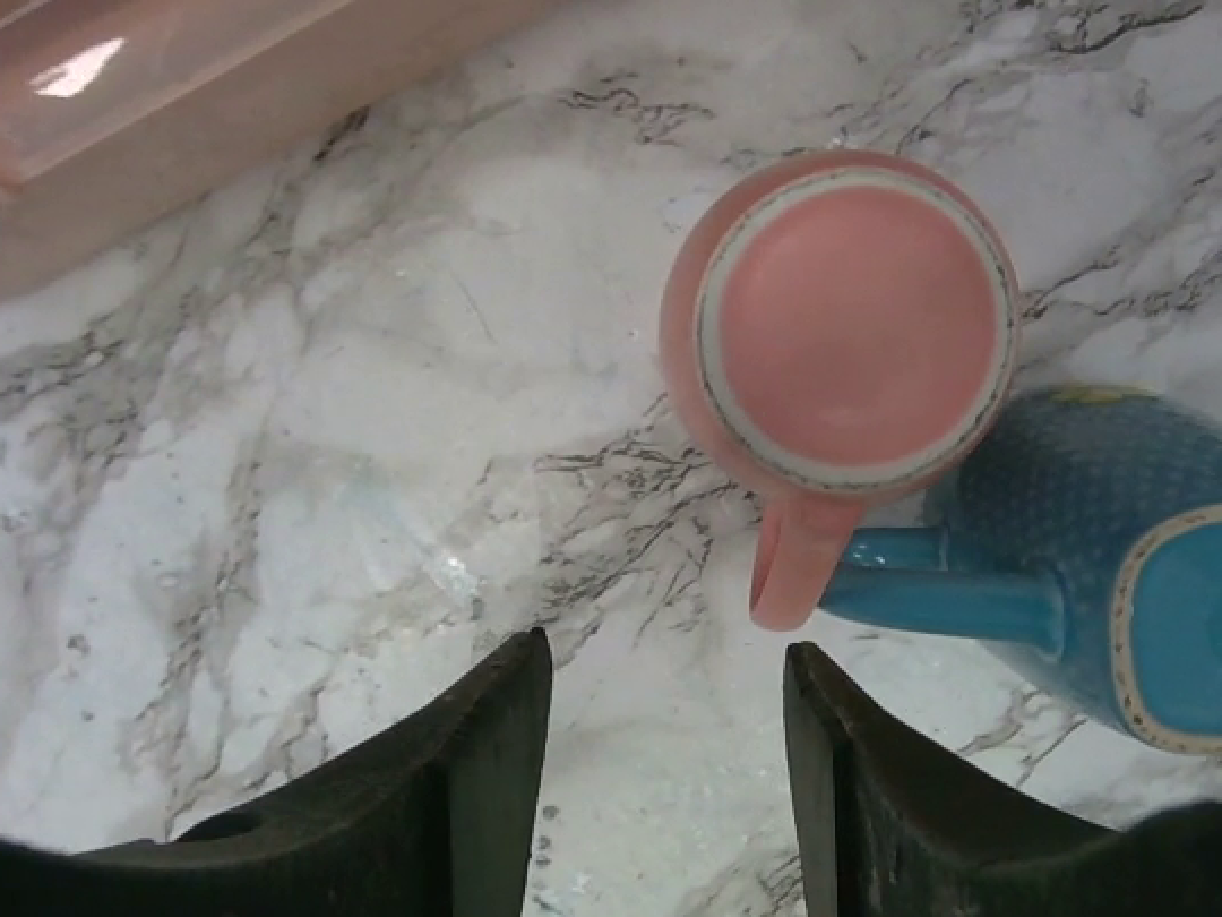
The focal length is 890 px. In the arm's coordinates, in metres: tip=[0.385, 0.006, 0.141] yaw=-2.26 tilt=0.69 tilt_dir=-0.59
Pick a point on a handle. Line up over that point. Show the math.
Handle: at (804, 542)
Going straight down, the gripper lands at: (714, 540)
Gap right in the image ~ 0.025 m
Gap up in the image ~ 0.015 m
Image right, in the arm's axes = (cos(yaw), sin(yaw)) = (cos(-2.26), sin(-2.26)) = (-0.636, -0.772)
Image up, in the arm's axes = (-sin(yaw), cos(yaw)) = (0.772, -0.636)
Move = gap right * image right + gap up * image up = 0.025 * (-0.636, -0.772) + 0.015 * (0.772, -0.636) = (-0.004, -0.029) m
New position = tip + move = (0.385, 0.006) + (-0.004, -0.029) = (0.381, -0.023) m
Distance to move = sqrt((-0.004)**2 + (-0.029)**2) = 0.029 m
Lined up before moving (within 0.02 m)? 0.029 >= 0.02, so no
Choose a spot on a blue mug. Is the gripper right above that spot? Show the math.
Blue mug: at (1134, 553)
Going straight down, the gripper lands at: (714, 540)
Gap right in the image ~ 0.085 m
Gap up in the image ~ 0.015 m
Image right, in the arm's axes = (cos(yaw), sin(yaw)) = (cos(-2.26), sin(-2.26)) = (-0.636, -0.772)
Image up, in the arm's axes = (-sin(yaw), cos(yaw)) = (0.772, -0.636)
Move = gap right * image right + gap up * image up = 0.085 * (-0.636, -0.772) + 0.015 * (0.772, -0.636) = (-0.042, -0.075) m
New position = tip + move = (0.385, 0.006) + (-0.042, -0.075) = (0.343, -0.069) m
Distance to move = sqrt((-0.042)**2 + (-0.075)**2) = 0.086 m
Lined up (within 0.02 m)? 0.086 >= 0.02, so no
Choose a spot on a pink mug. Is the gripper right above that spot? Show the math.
Pink mug: at (838, 311)
Going straight down, the gripper lands at: (714, 540)
Gap right in the image ~ 0.030 m
Gap up in the image ~ 0.060 m
Image right, in the arm's axes = (cos(yaw), sin(yaw)) = (cos(-2.26), sin(-2.26)) = (-0.636, -0.772)
Image up, in the arm's axes = (-sin(yaw), cos(yaw)) = (0.772, -0.636)
Move = gap right * image right + gap up * image up = 0.030 * (-0.636, -0.772) + 0.060 * (0.772, -0.636) = (0.027, -0.061) m
New position = tip + move = (0.385, 0.006) + (0.027, -0.061) = (0.412, -0.055) m
Distance to move = sqrt(0.027**2 + (-0.061)**2) = 0.067 m
Lined up (within 0.02 m)? 0.067 >= 0.02, so no
